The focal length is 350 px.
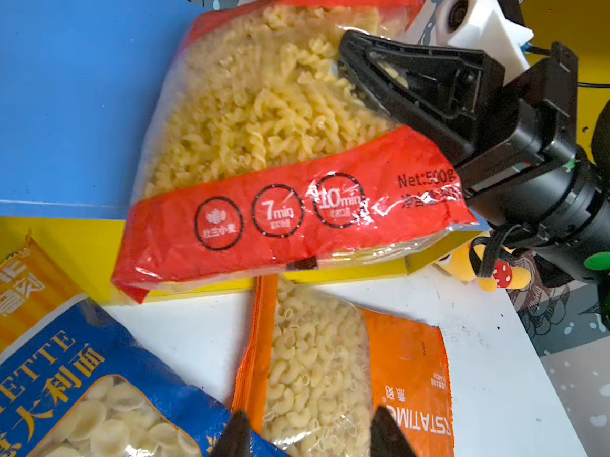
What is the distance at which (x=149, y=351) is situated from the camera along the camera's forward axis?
26.9 cm

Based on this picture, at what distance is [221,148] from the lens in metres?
0.162

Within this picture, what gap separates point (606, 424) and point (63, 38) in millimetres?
883

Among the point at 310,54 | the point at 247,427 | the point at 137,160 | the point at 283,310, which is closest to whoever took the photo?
the point at 247,427

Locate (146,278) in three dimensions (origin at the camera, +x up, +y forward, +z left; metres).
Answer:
(-0.020, 0.152, 0.067)

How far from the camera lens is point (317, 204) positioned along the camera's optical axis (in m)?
0.152

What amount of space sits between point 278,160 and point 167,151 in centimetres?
5.4

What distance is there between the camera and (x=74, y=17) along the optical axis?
0.746ft

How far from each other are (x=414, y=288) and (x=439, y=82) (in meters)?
0.380

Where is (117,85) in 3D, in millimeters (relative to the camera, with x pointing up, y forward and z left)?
(84, 222, 117)

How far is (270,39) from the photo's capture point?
0.593 ft

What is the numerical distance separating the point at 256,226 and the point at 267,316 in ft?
0.644

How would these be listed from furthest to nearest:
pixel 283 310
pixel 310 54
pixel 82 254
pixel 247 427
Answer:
pixel 283 310 → pixel 82 254 → pixel 310 54 → pixel 247 427

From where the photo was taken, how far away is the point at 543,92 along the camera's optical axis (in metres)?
0.153

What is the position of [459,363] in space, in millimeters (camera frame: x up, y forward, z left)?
(-178, 504, -219)

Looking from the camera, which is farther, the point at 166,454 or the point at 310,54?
the point at 166,454

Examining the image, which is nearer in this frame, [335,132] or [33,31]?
[335,132]

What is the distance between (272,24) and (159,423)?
0.795ft

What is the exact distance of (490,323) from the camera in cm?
59.7

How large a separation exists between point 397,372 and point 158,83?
335mm

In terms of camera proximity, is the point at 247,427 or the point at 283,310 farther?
the point at 283,310

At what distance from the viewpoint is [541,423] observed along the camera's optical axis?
0.545 meters

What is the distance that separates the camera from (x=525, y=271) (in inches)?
23.77
